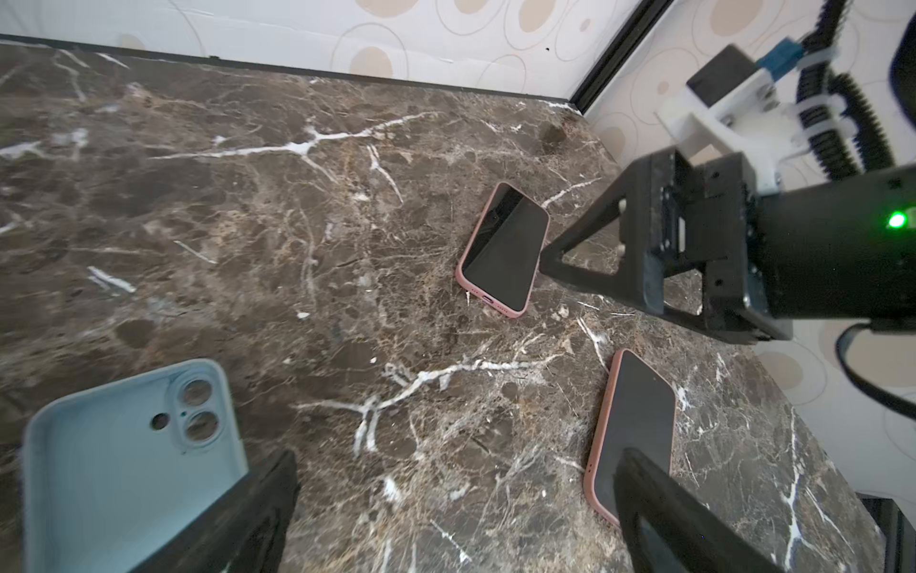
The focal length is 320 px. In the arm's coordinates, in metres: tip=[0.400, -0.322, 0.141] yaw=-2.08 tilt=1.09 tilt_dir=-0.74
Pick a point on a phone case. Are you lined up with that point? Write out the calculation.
Phone case: at (119, 482)
Going straight down, the gripper lands at: (364, 492)
Error right in the image ≈ -0.116 m
Error up in the image ≈ 0.003 m
Image right, in the arm's axes = (cos(yaw), sin(yaw)) = (cos(-2.08), sin(-2.08)) = (-0.487, -0.873)
Image up, in the arm's axes = (-sin(yaw), cos(yaw)) = (0.873, -0.487)
Move = error right × image right + error up × image up = -0.116 × (-0.487, -0.873) + 0.003 × (0.873, -0.487) = (0.059, 0.100) m
Target = tip + move = (0.400, -0.322) + (0.059, 0.100) = (0.459, -0.222) m
Distance to move = √(0.059² + 0.100²) = 0.116 m
Lined up (within 0.02 m)? 0.116 ≥ 0.02, so no
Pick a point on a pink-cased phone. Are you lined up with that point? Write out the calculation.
Pink-cased phone: at (465, 283)
Going straight down, the gripper lands at: (364, 492)
Error right in the image ≈ 0.067 m
Error up in the image ≈ 0.149 m
Image right, in the arm's axes = (cos(yaw), sin(yaw)) = (cos(-2.08), sin(-2.08)) = (-0.487, -0.873)
Image up, in the arm's axes = (-sin(yaw), cos(yaw)) = (0.873, -0.487)
Move = error right × image right + error up × image up = 0.067 × (-0.487, -0.873) + 0.149 × (0.873, -0.487) = (0.097, -0.131) m
Target = tip + move = (0.400, -0.322) + (0.097, -0.131) = (0.497, -0.453) m
Distance to move = √(0.097² + (-0.131)²) = 0.163 m
Lined up (within 0.02 m)? 0.163 ≥ 0.02, so no
